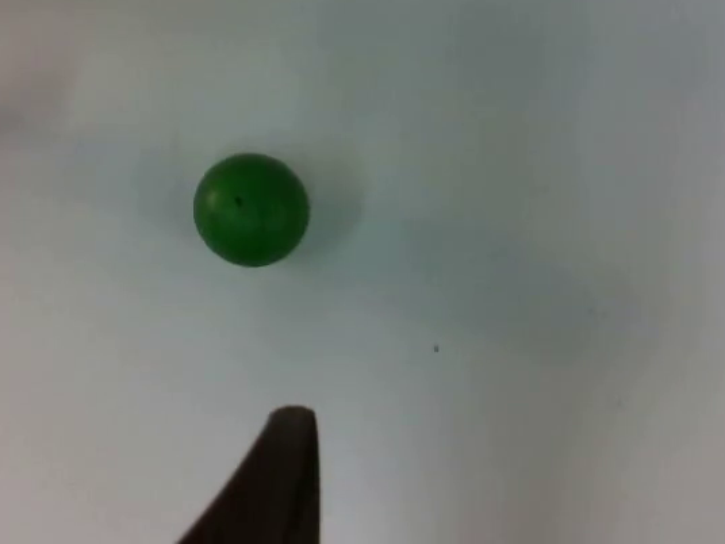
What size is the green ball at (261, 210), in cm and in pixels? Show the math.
Physical span ~ 4.4 cm
Endpoints: (194, 210), (309, 210)
Apparent span = 309 - 194 = 115 px
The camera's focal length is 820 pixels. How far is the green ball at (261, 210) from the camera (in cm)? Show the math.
Distance = focal length * physical span / apparent span = 820 * 4.4 / 115 = 31.4 cm
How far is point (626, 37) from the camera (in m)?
0.354
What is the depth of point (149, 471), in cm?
33.0
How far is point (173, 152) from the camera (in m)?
0.351
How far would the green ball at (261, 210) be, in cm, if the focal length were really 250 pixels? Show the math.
Distance = focal length * physical span / apparent span = 250 * 4.4 / 115 = 9.6 cm
